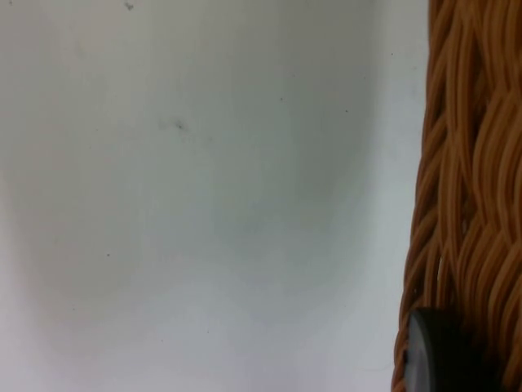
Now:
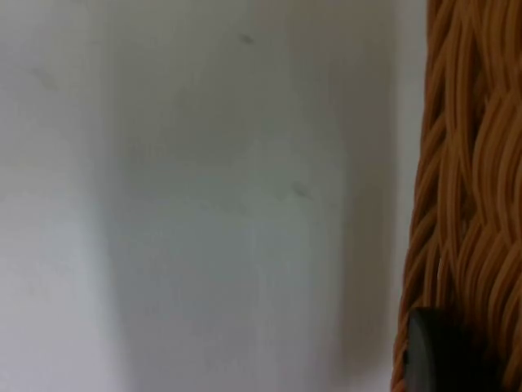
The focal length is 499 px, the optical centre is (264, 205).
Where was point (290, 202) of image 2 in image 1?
[166, 130]
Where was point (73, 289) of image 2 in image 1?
out of view
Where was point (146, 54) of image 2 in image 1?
[40, 13]
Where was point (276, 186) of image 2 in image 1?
[152, 116]
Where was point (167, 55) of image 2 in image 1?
[56, 14]
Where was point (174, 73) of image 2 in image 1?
[62, 27]
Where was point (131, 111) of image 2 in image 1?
[31, 53]
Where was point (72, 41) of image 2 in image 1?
out of view
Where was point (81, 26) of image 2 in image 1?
out of view
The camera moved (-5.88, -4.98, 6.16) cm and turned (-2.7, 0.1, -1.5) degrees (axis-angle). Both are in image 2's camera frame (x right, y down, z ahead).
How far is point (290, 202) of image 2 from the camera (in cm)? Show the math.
In image 1: (166, 130)
Lens distortion: small
With the camera's turn undone = (166, 130) rotated by (2.7, -0.1, 1.5) degrees = (167, 103)
Disparity in x = 167 - 290 = -123 px
Pixels from centre = 167 - 264 = -97 px
Depth = (focal length × move right - pixels from centre × move ahead) / disparity = (499 × (-5.88) - (-97) × 6.16) / (-123) = (-2934.12 - (-597.52)) / (-123) = -2336.6 / (-123) = 19.0 cm
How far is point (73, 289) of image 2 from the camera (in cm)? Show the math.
In image 1: out of view, so can't triangulate
Depth ≈ 15.6 cm
